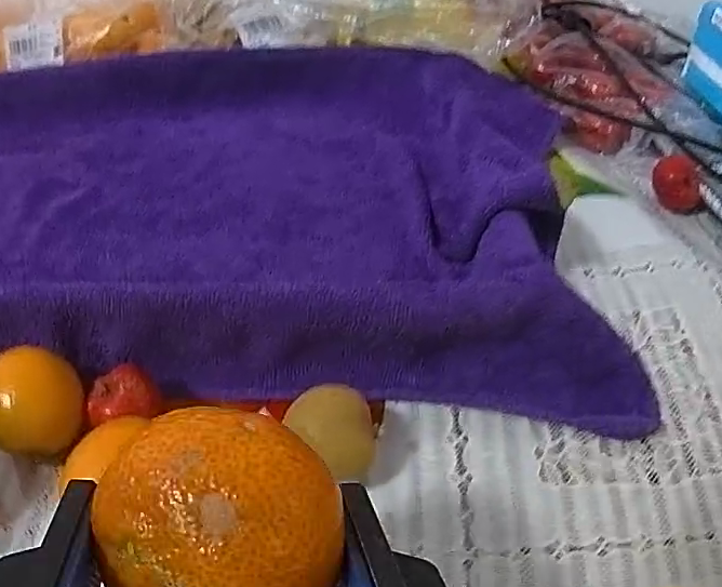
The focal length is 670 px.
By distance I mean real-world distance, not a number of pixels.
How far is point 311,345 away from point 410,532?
0.202 ft

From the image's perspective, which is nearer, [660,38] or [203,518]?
[203,518]

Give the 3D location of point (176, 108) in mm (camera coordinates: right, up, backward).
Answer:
(-99, 104, -350)

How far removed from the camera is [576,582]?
0.543 feet

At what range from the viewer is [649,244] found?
0.274 meters

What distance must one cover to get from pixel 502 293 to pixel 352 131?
0.170 m

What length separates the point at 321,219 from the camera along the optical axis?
0.912ft

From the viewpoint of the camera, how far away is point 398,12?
32.6cm

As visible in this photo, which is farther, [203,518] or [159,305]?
[159,305]

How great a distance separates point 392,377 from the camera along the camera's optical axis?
20.3cm

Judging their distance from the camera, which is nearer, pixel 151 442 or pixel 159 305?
pixel 151 442

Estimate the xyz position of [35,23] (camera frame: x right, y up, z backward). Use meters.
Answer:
(-0.213, 0.190, -0.389)

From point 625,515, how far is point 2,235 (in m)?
0.272

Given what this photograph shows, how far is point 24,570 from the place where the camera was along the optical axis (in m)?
0.078

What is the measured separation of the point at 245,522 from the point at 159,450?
0.019 m

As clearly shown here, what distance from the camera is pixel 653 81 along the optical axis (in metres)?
0.345

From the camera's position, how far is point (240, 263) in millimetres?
255

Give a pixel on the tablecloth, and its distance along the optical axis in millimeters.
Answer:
(583, 516), 181 millimeters

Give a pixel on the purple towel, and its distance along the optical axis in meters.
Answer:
(183, 213), 0.280 meters
